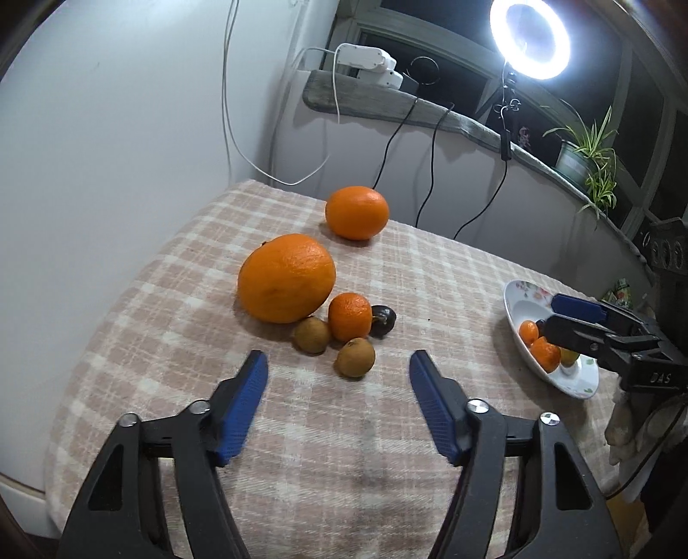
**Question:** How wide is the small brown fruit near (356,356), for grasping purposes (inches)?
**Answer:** It measures about 1.2 inches.

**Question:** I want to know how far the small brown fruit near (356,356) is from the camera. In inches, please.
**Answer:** Approximately 6.6 inches.

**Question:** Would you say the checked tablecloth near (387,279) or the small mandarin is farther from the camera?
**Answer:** It would be the checked tablecloth.

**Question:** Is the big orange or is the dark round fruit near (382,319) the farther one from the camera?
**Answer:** It would be the dark round fruit.

